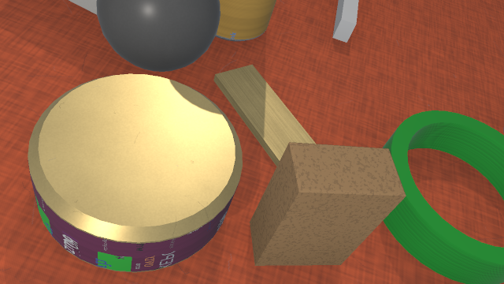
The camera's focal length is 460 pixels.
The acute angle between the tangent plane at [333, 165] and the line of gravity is 90 degrees.
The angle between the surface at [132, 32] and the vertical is 13 degrees.
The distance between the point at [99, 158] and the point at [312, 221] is 8.4 cm.
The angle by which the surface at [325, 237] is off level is 90 degrees.
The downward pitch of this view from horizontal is 49 degrees.
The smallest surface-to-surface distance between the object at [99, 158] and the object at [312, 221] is 1.2 cm.
